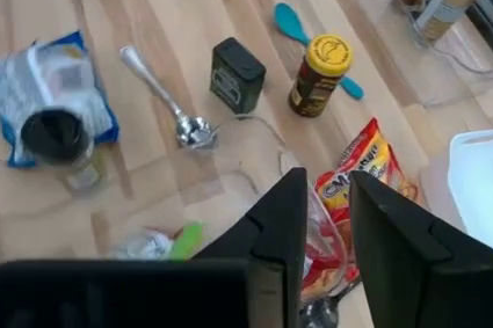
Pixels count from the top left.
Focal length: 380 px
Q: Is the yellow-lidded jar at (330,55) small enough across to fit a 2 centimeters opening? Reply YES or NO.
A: NO
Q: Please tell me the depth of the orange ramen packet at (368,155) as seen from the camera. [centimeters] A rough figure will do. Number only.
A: 40
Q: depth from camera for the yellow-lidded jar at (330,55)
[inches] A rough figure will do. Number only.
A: 16
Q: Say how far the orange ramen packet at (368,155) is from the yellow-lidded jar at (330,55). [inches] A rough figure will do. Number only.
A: 5
